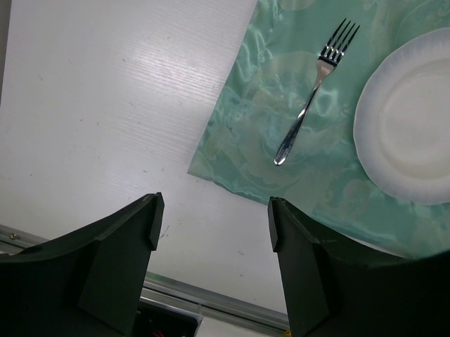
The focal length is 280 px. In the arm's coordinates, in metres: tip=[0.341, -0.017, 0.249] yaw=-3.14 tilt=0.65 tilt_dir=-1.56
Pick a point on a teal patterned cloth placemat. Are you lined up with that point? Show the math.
Teal patterned cloth placemat: pixel (322, 178)
Spot straight below the gripper: (222, 144)
Offset right in the picture ≈ 0.138 m
Offset up in the picture ≈ -0.046 m
Picture right, in the arm's axes = (cos(yaw), sin(yaw)) = (cos(-3.14), sin(-3.14)) = (-1.000, -0.002)
Picture up, in the arm's axes = (-sin(yaw), cos(yaw)) = (0.002, -1.000)
Move = offset right × picture right + offset up × picture up = 0.138 × (-1.000, -0.002) + (-0.046) × (0.002, -1.000) = (-0.138, 0.046) m
Target = tip + move = (0.341, -0.017) + (-0.138, 0.046) = (0.203, 0.029) m
Distance to move = √((-0.138)² + 0.046²) = 0.145 m
Lined up (within 0.02 m)? 0.145 ≥ 0.02, so no
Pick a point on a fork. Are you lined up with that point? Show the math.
Fork: pixel (333, 52)
Spot straight below the gripper: (222, 144)
Offset right in the picture ≈ 0.136 m
Offset up in the picture ≈ 0.117 m
Picture right, in the arm's axes = (cos(yaw), sin(yaw)) = (cos(-3.14), sin(-3.14)) = (-1.000, -0.002)
Picture up, in the arm's axes = (-sin(yaw), cos(yaw)) = (0.002, -1.000)
Move = offset right × picture right + offset up × picture up = 0.136 × (-1.000, -0.002) + 0.117 × (0.002, -1.000) = (-0.136, -0.117) m
Target = tip + move = (0.341, -0.017) + (-0.136, -0.117) = (0.205, -0.134) m
Distance to move = √((-0.136)² + (-0.117)²) = 0.179 m
Lined up (within 0.02 m)? 0.179 ≥ 0.02, so no
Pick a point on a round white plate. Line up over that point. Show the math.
Round white plate: pixel (402, 117)
Spot straight below the gripper: (222, 144)
Offset right in the picture ≈ 0.232 m
Offset up in the picture ≈ 0.039 m
Picture right, in the arm's axes = (cos(yaw), sin(yaw)) = (cos(-3.14), sin(-3.14)) = (-1.000, -0.002)
Picture up, in the arm's axes = (-sin(yaw), cos(yaw)) = (0.002, -1.000)
Move = offset right × picture right + offset up × picture up = 0.232 × (-1.000, -0.002) + 0.039 × (0.002, -1.000) = (-0.232, -0.039) m
Target = tip + move = (0.341, -0.017) + (-0.232, -0.039) = (0.109, -0.056) m
Distance to move = √((-0.232)² + (-0.039)²) = 0.235 m
Lined up before moving (within 0.02 m)? 0.235 ≥ 0.02, so no
